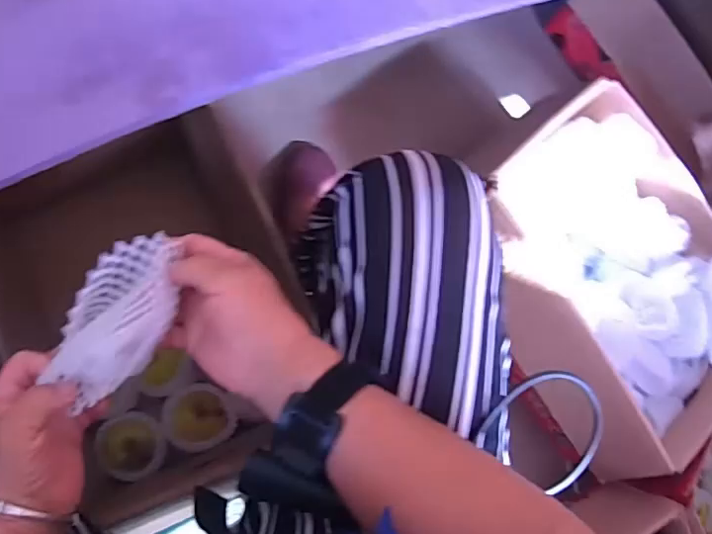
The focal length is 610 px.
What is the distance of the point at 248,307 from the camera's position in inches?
13.69

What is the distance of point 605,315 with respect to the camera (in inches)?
28.67

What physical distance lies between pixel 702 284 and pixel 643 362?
0.432 feet

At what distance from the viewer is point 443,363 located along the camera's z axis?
37.0 centimetres

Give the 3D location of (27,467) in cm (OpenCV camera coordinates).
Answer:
(-18.5, 11.5, 29.8)

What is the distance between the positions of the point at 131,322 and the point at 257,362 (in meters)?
0.078

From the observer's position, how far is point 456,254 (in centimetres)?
37.7

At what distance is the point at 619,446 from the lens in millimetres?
638

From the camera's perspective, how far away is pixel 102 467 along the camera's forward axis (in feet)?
2.088

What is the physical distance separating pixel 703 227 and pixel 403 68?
0.527m

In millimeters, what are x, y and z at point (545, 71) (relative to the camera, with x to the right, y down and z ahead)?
(353, -349, 1027)

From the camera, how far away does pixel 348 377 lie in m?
0.349

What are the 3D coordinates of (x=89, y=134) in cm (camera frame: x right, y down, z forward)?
(-16.7, -8.9, 35.8)

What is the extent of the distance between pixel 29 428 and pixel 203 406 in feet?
1.297

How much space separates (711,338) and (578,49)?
1.792ft

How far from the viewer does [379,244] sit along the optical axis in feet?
1.263

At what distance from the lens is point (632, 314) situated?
2.307ft
